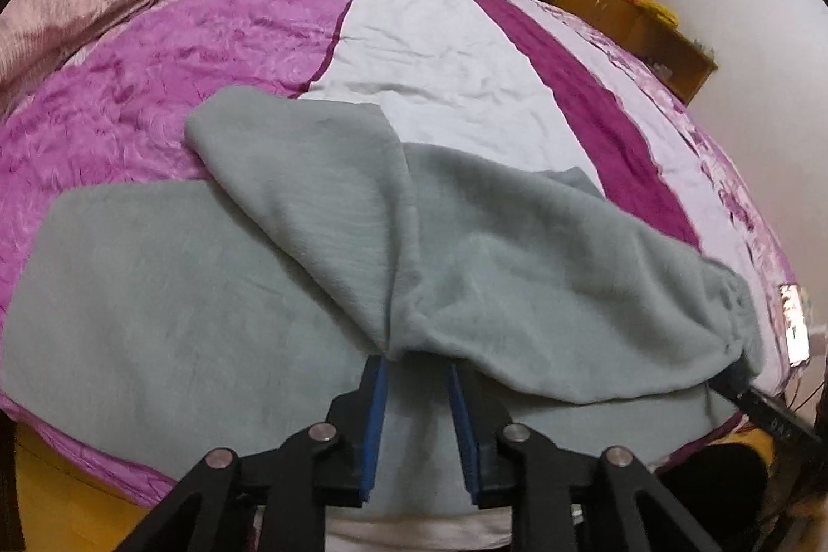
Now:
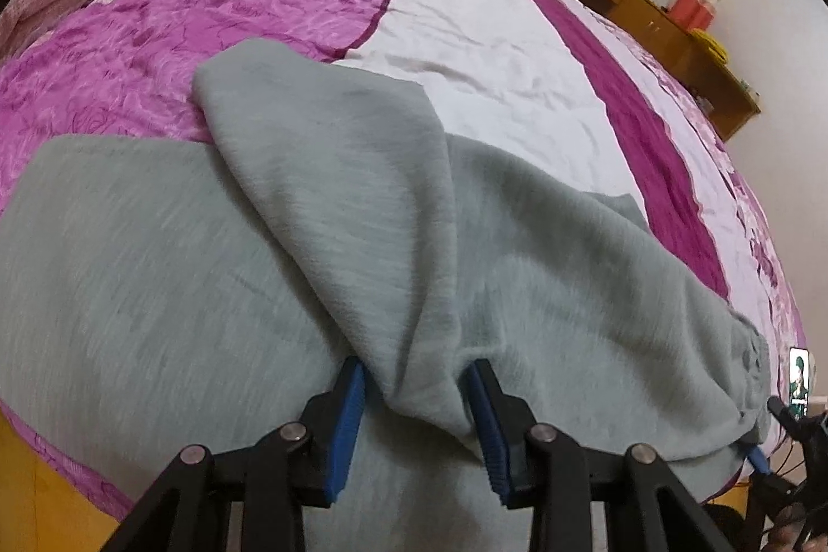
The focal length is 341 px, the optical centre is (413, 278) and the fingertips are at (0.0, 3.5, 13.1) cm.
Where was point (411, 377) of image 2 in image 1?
[395, 325]
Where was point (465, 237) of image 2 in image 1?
[430, 222]
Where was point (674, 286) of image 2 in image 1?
[625, 238]
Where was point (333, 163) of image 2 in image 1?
[316, 180]
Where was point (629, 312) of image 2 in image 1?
[587, 266]
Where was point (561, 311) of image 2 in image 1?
[525, 272]
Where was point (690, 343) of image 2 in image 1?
[656, 288]
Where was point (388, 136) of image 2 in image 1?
[356, 152]
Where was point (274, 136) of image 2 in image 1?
[264, 166]
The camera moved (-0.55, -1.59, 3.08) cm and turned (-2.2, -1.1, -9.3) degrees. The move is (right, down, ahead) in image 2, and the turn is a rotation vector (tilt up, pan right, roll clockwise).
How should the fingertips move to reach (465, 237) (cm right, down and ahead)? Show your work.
Same point in image 1: (430, 222)
Lens distortion: small
Without the rotation = (430, 222) rotated by (2.2, 1.1, 9.3) degrees = (447, 212)
Shift in y = 212 - 237 = -25 px
Pixels from centre = 212 - 278 = -66 px
Depth = (focal length · move down - pixels from centre · move ahead) / shift = (341 · (-1.59) - (-66) · 3.08) / (-25) = (-542.19 - (-203.28)) / (-25) = -338.91 / (-25) = 13.6 cm
Right of the camera = (x - centre x) · depth / focal length = (465 - 413) · 13.6 / 341 = 2.1 cm
Down from the camera = (y - centre y) · depth / focal length = (237 - 278) · 13.6 / 341 = -1.6 cm
From the fingertips = (right, down, depth) - fingertips = (2.1, -1.6, 13.6) - (0.0, 3.5, 13.1) = (2.1, -5.1, 0.5) cm
Between the fingers? no
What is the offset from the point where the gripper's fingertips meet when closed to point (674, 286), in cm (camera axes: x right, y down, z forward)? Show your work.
Same point in image 1: (625, 238)
Lens distortion: too large to triangulate
Depth ≈ 14.6 cm
Right of the camera ≈ 14.2 cm
Down from the camera ≈ 0.4 cm
From the fingertips = (right, down, depth) - fingertips = (14.2, 0.4, 14.6) - (0.0, 3.5, 13.1) = (14.2, -3.1, 1.5) cm
Between the fingers? no
